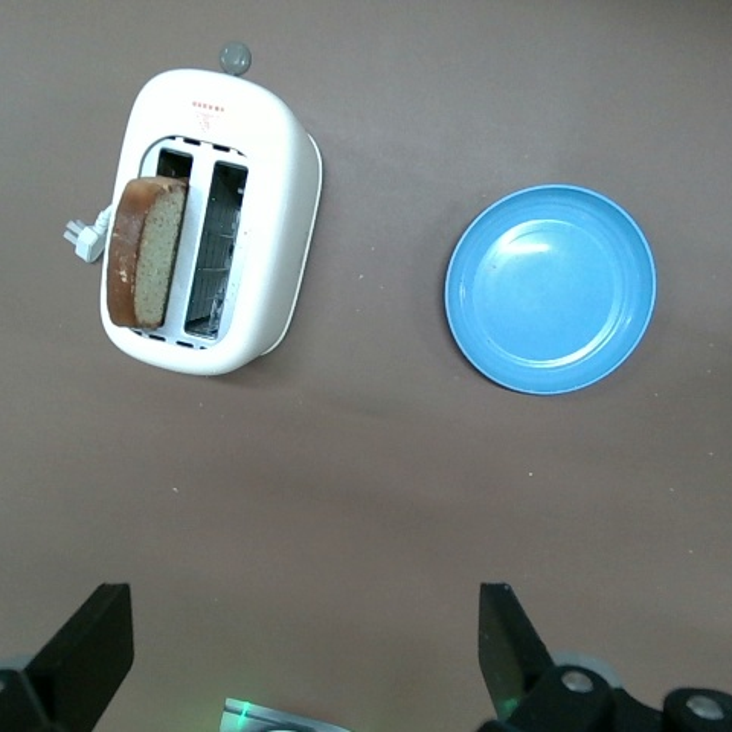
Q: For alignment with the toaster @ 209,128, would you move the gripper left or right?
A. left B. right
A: A.
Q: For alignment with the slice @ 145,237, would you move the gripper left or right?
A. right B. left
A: B.
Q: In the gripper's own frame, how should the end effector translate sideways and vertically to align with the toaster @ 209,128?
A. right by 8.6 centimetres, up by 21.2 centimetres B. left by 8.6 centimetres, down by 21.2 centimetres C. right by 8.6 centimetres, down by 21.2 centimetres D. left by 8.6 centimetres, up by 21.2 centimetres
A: D.
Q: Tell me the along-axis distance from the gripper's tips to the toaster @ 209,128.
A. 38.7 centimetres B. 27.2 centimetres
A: B.
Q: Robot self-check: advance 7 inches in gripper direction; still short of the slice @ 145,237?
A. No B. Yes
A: B.
